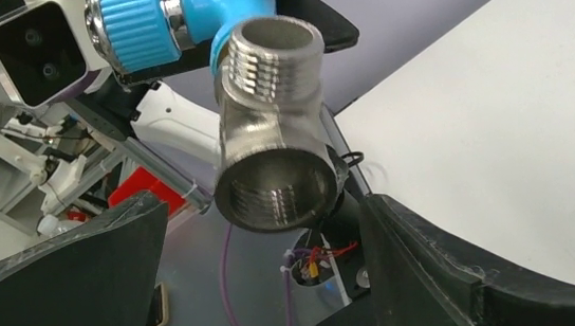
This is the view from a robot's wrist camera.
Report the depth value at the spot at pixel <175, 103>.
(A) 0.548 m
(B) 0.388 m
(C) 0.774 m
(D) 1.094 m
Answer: (A) 0.548 m
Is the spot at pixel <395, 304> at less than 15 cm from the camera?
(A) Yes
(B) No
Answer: (A) Yes
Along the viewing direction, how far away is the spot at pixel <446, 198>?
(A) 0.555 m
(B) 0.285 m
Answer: (A) 0.555 m
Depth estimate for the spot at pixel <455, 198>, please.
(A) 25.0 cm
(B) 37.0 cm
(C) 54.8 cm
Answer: (C) 54.8 cm
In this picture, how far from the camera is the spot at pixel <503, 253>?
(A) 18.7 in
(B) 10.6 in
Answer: (A) 18.7 in
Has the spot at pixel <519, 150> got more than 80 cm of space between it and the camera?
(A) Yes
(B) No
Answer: (B) No
